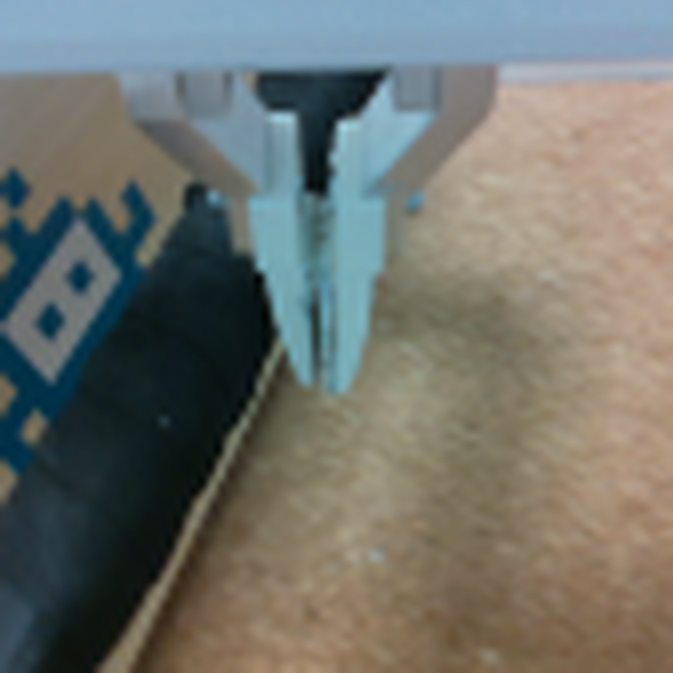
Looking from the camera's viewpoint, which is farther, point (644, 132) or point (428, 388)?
point (644, 132)

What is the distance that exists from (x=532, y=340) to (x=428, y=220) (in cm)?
8.6

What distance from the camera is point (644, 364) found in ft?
1.029

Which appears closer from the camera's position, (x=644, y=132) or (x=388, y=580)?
(x=388, y=580)

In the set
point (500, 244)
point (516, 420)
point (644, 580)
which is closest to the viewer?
point (644, 580)

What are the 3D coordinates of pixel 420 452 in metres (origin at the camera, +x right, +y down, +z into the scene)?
(0.028, 0.043, 0.312)

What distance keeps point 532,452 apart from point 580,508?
1.05 inches

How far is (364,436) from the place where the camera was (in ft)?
1.057

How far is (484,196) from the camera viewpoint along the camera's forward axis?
1.278ft

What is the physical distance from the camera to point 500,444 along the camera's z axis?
30.7 cm

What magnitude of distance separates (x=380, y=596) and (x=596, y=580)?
0.228 feet

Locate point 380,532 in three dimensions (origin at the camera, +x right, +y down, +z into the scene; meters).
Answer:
(0.013, 0.069, 0.296)

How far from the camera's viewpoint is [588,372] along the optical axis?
1.042ft

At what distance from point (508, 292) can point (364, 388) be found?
7.3 centimetres

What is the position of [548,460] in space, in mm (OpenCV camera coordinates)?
(72, 44, 299)

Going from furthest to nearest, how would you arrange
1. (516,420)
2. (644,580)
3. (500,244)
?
(500,244) > (516,420) > (644,580)

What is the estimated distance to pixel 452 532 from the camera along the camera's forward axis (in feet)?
0.951

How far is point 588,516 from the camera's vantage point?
28.3 cm

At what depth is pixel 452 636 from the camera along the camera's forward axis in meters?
0.267

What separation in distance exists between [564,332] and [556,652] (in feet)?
0.409

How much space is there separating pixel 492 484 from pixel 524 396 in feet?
0.127

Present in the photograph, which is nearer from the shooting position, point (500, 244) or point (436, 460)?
point (436, 460)

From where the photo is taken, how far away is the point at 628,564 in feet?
0.884
